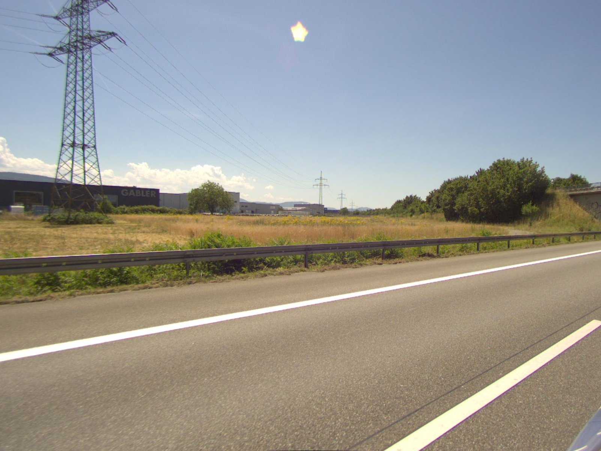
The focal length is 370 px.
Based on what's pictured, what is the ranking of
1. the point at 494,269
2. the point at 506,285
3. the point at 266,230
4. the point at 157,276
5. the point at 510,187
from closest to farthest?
1. the point at 506,285
2. the point at 157,276
3. the point at 494,269
4. the point at 266,230
5. the point at 510,187

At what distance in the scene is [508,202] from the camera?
203 feet

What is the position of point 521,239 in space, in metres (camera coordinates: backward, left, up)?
(-27.21, -16.51, -1.05)

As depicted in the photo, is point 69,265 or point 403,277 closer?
point 69,265

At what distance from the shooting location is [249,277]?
9.82 m

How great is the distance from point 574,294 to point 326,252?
29.0 ft

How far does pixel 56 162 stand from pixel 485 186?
6683 cm

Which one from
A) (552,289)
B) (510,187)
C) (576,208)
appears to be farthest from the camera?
(510,187)

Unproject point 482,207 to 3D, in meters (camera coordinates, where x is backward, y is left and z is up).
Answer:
(-65.10, -32.40, 3.04)

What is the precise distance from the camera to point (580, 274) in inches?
403

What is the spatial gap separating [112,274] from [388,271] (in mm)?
7873

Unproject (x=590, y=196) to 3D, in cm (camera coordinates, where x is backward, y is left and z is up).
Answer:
(-5912, -4737, 448)

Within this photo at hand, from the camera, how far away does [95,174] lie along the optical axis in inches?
2134

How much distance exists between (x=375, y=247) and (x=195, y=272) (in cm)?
708

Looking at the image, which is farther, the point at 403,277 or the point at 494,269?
the point at 494,269

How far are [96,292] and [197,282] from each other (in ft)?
6.90

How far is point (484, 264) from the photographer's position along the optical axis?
12.5 metres

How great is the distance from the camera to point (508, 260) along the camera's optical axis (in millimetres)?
14038

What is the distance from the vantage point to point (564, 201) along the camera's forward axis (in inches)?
2404

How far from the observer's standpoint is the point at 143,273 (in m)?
10.7

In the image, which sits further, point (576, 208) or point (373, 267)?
point (576, 208)

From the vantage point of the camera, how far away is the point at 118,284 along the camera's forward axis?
8811 millimetres

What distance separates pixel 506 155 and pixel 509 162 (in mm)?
2683
